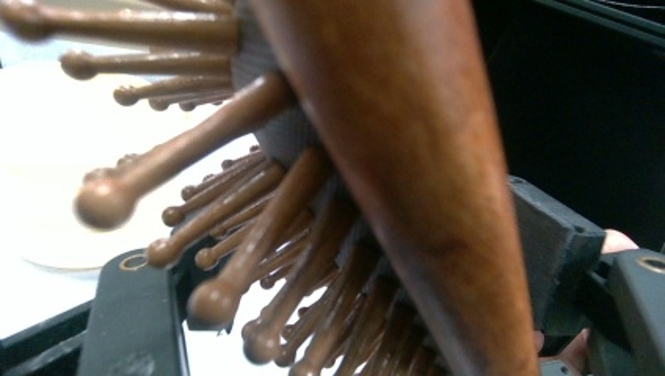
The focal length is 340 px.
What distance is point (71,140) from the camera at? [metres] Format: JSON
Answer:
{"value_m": 0.300}
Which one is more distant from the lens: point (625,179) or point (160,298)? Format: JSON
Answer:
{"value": "point (625,179)"}
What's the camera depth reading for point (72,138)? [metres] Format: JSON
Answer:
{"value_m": 0.302}
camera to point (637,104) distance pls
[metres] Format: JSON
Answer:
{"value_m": 0.866}
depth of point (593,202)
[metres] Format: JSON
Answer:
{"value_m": 0.983}
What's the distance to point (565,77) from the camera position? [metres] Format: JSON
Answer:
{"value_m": 0.933}
